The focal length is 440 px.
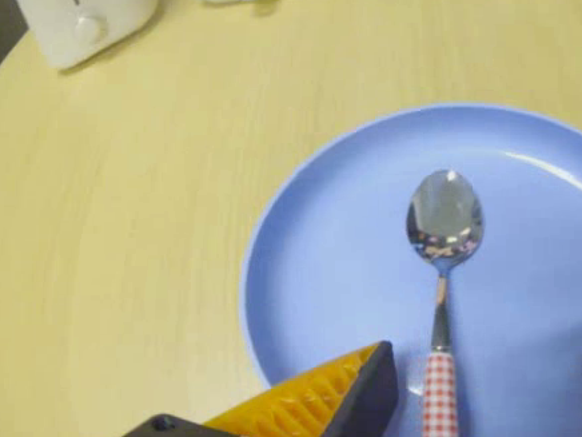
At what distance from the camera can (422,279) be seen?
8.09 inches

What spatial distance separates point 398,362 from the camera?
0.188 metres

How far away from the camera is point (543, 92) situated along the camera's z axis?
0.827 feet

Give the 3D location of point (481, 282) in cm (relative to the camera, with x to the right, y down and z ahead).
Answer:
(9.0, 3.7, 19.6)

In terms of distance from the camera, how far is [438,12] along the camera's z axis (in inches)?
12.75

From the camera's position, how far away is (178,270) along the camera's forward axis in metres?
0.255

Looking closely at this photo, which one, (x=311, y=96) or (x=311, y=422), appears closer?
(x=311, y=422)

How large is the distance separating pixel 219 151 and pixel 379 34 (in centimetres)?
16.5

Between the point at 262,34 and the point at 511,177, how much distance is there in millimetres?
259

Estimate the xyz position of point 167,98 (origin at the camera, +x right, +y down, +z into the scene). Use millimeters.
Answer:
(-109, -102, 338)

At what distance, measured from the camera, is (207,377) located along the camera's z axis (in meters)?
0.219

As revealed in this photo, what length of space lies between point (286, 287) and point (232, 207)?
0.244 feet

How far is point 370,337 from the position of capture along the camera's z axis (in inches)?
7.81

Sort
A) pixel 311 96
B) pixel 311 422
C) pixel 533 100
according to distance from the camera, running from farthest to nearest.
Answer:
pixel 311 96 > pixel 533 100 > pixel 311 422

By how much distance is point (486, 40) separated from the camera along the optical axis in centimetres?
29.2

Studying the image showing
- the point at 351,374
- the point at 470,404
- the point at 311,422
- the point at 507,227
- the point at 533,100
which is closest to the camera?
the point at 311,422

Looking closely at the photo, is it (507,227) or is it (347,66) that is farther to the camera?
(347,66)

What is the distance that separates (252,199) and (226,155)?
0.046m

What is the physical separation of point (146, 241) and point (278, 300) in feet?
0.363

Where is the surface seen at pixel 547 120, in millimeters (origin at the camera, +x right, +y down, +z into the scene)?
(133, -60, 197)

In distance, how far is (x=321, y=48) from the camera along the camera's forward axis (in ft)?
1.067

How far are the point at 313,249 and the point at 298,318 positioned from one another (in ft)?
0.135

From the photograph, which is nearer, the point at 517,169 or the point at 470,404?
the point at 470,404
